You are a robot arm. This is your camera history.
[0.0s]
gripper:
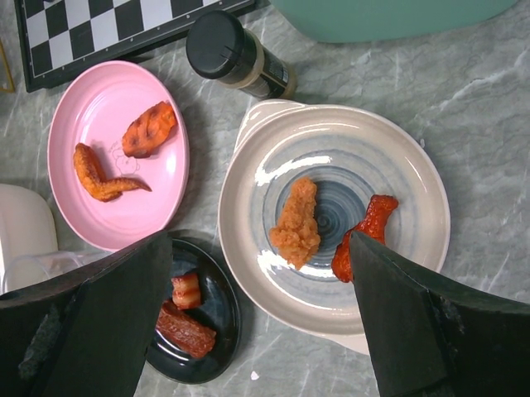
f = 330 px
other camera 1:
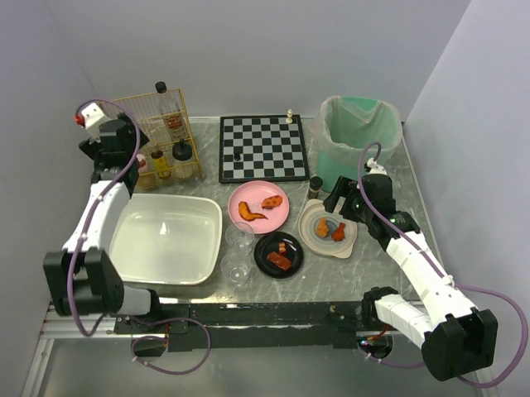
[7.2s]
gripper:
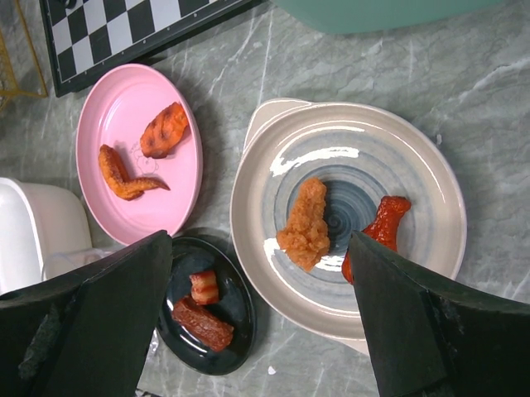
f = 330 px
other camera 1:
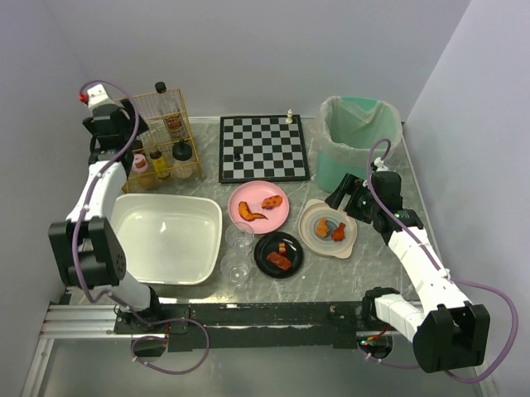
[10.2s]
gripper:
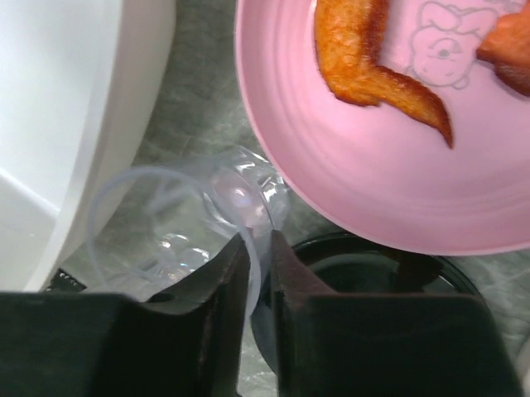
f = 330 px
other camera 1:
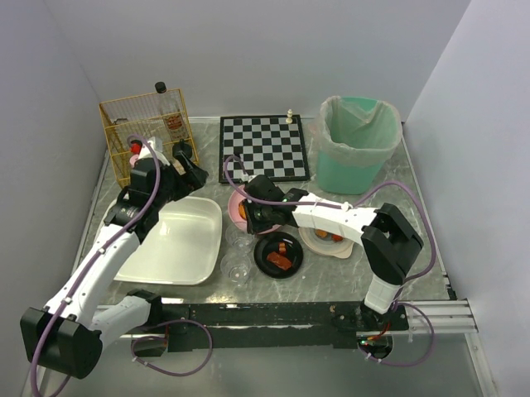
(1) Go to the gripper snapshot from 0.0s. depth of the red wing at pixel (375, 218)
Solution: approximately 9.5 inches
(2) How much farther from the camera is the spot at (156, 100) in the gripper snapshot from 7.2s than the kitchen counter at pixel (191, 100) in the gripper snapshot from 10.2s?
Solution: 5.7 inches
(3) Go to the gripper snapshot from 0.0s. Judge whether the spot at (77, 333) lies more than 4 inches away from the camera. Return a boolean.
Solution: false
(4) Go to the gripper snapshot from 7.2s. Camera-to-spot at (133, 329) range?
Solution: approximately 4.2 inches
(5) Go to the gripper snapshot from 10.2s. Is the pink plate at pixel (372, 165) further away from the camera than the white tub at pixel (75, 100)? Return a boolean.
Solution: false
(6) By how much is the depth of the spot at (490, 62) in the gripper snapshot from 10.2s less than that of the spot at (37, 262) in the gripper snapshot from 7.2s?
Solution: 15.2 inches
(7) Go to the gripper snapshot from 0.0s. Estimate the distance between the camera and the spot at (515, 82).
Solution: approximately 8.8 inches
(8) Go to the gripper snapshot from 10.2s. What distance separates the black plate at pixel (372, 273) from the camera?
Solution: approximately 7.9 inches
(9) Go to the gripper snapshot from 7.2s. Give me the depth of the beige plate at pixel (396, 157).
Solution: approximately 9.3 inches
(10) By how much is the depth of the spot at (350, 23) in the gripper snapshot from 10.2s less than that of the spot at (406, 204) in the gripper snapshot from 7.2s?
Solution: 3.3 inches
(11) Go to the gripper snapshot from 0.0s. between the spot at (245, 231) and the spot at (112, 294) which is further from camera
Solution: the spot at (245, 231)
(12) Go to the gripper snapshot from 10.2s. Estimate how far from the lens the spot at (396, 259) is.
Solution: approximately 7.3 inches
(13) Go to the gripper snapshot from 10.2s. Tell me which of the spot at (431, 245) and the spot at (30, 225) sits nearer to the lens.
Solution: the spot at (431, 245)
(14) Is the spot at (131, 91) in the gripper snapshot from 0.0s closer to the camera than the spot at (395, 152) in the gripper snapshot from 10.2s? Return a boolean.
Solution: false
